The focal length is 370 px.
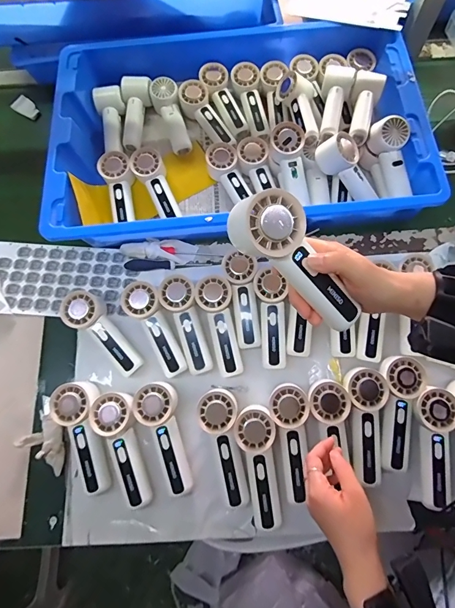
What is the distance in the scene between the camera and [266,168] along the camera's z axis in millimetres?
658

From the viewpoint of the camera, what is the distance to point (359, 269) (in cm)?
31.9

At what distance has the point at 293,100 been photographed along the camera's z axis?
64.9 cm

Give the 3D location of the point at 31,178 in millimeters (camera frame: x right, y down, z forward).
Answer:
(-385, -251, 736)

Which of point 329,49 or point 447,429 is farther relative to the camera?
point 329,49

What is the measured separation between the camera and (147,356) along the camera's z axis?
0.626 meters

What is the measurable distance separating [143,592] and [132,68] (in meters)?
1.478

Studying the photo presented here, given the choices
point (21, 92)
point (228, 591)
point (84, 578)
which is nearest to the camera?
point (21, 92)

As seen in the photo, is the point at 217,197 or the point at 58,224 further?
the point at 217,197

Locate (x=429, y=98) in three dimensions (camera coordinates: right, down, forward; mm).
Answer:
(455, -462, 757)

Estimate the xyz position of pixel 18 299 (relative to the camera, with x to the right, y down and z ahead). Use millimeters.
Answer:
(-366, -15, 686)

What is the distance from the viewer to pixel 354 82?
0.632m

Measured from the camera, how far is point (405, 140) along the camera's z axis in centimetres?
58.1

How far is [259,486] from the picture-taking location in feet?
1.812

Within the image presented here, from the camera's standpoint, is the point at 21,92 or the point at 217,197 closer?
the point at 217,197

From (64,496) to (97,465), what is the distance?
80mm

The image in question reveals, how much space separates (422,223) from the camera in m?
0.651

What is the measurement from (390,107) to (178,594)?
4.735ft

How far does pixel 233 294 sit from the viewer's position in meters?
0.602

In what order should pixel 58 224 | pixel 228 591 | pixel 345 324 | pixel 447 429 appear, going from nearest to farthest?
1. pixel 345 324
2. pixel 447 429
3. pixel 58 224
4. pixel 228 591

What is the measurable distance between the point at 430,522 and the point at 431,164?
539mm

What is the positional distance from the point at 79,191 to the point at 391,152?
1.800 feet

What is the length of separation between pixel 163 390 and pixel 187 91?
564 mm
